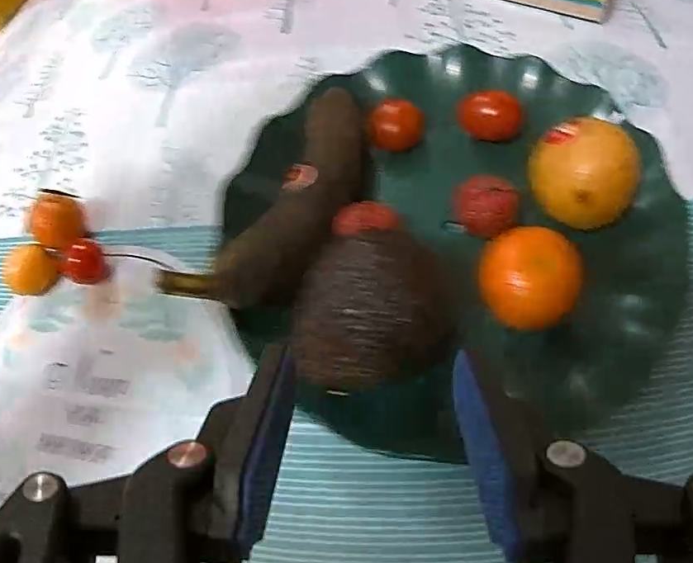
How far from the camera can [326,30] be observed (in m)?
0.352

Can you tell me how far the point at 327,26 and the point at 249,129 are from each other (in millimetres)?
118

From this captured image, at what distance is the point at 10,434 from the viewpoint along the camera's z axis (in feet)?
0.787

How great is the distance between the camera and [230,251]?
223mm

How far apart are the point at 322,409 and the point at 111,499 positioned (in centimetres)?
12.9

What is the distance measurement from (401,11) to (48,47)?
378 millimetres

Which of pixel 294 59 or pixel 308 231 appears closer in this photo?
pixel 308 231

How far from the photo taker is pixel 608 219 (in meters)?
0.213

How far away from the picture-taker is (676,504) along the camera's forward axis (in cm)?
6.8

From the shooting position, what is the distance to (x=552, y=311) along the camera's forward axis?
19.6cm

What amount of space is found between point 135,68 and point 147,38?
45mm

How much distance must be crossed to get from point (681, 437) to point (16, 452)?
1.127 feet

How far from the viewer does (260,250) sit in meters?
0.221

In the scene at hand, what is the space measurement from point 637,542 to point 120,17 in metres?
0.551

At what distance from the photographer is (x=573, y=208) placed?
211 mm

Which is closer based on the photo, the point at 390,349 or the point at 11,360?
the point at 390,349

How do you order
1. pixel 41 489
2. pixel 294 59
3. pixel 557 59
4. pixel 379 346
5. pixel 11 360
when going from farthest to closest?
pixel 294 59
pixel 557 59
pixel 11 360
pixel 379 346
pixel 41 489

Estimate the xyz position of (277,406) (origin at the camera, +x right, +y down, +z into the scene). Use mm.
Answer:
(-14, 25, 99)

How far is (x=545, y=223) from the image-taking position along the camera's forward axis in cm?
23.9

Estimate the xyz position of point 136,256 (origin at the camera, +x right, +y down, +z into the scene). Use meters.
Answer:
(-0.125, -0.013, 0.282)

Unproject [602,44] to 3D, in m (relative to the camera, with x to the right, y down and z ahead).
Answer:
(0.187, -0.170, 0.304)

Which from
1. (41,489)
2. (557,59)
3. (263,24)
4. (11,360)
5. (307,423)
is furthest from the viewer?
(263,24)

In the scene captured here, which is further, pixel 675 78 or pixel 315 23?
pixel 315 23
